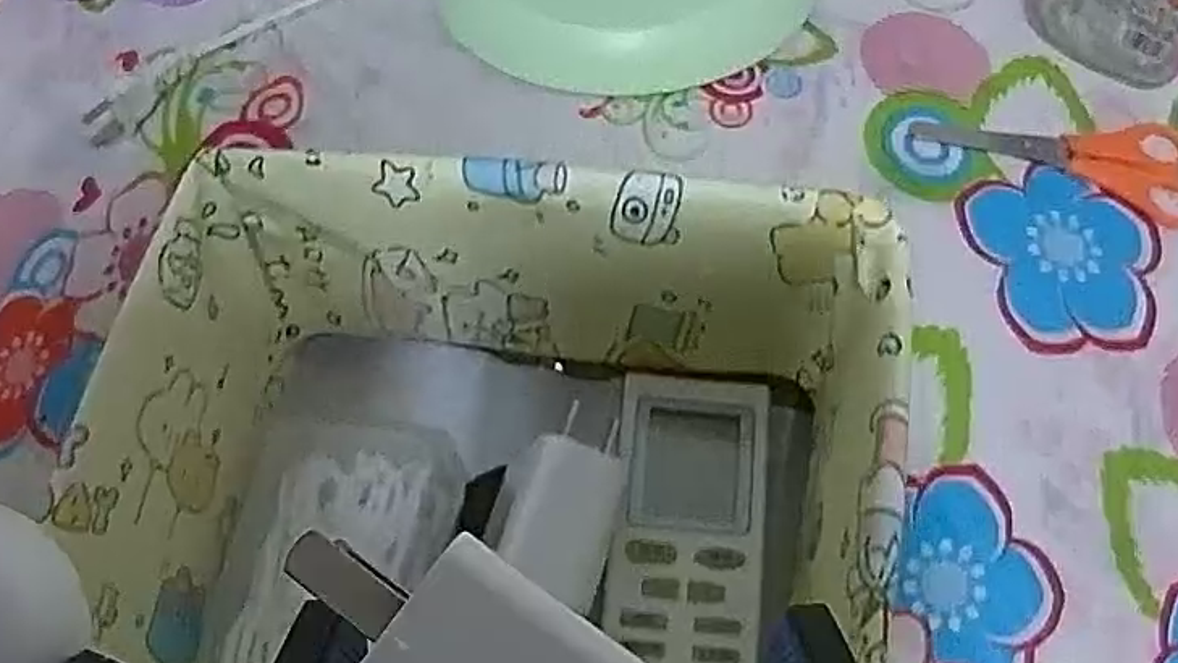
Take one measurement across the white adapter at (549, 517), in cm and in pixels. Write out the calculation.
Actual size ≈ 2.9 cm
Edges: (503, 504), (611, 536)
Size in pixels = √((611 − 503)² + (536 − 504)²) = 113 px
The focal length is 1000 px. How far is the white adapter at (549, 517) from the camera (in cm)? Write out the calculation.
Depth = focal length × actual size ÷ size in pixels = 1000 × 2.9 ÷ 113 = 25.7 cm
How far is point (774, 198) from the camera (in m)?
0.24
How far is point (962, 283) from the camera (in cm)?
33.9
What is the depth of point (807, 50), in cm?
39.6
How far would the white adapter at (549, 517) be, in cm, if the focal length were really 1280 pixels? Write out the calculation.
Depth = focal length × actual size ÷ size in pixels = 1280 × 2.9 ÷ 113 = 32.8 cm
